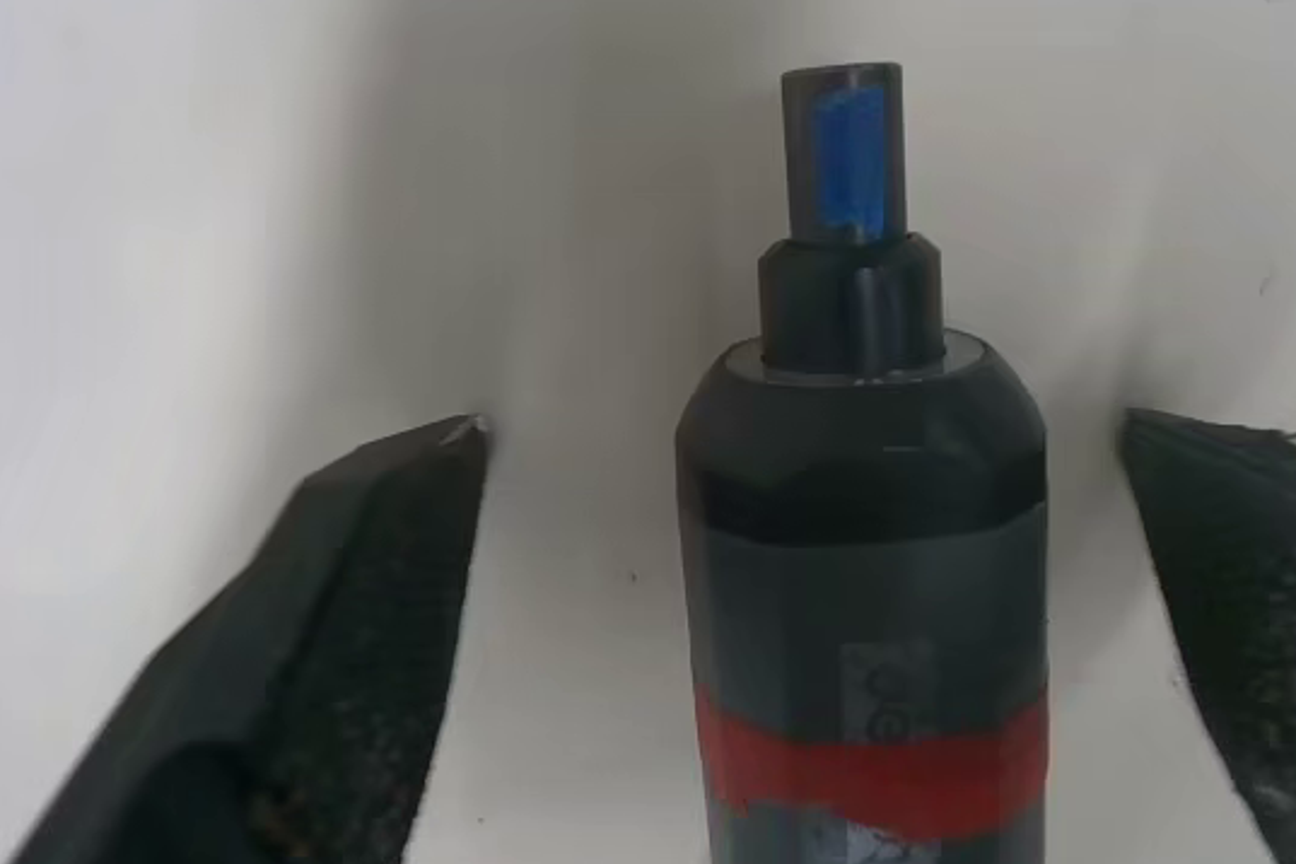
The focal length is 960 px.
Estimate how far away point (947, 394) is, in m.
0.079
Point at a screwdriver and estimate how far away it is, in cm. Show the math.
Location: (862, 573)
Endpoints: (679, 501), (1046, 497)
Size in pixels = √((1046 - 679)² + (501 - 497)²) = 367 px
Actual size ≈ 3.2 cm
Depth = focal length × actual size / size in pixels = 960 × 3.2 / 367 = 8.4 cm
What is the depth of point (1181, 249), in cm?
9.7
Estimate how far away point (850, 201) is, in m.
0.078
